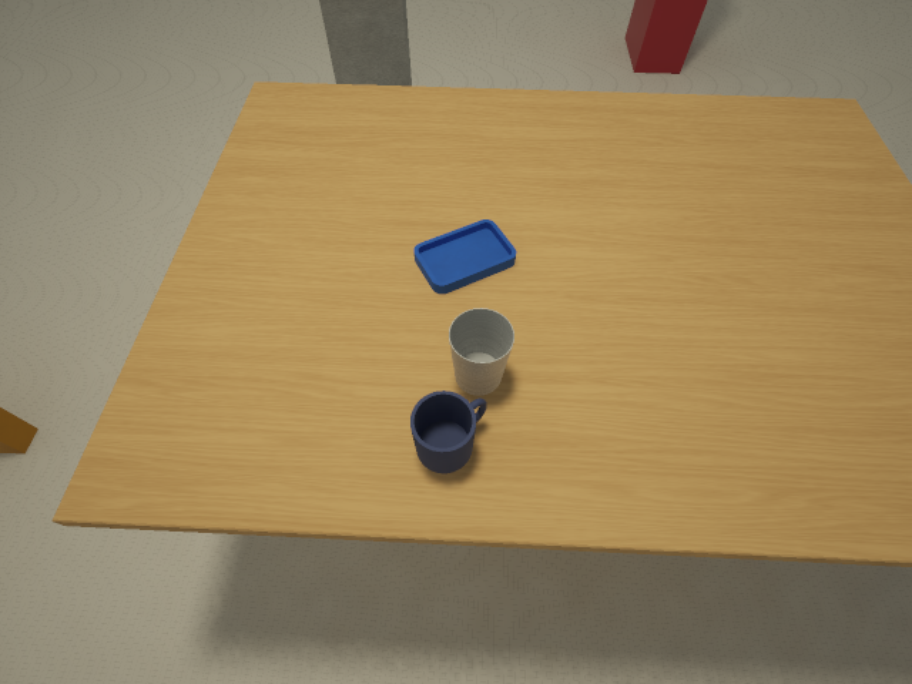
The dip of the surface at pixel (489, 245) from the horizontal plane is 1°.
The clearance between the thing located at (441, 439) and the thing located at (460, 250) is 22.6 centimetres.
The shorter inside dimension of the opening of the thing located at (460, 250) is 8.9 centimetres.
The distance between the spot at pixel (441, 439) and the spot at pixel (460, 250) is 35.4 centimetres.
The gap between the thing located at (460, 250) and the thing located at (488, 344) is 12.5 centimetres.
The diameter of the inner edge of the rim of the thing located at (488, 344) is 8.5 centimetres.
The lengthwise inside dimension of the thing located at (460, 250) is 14.4 centimetres.
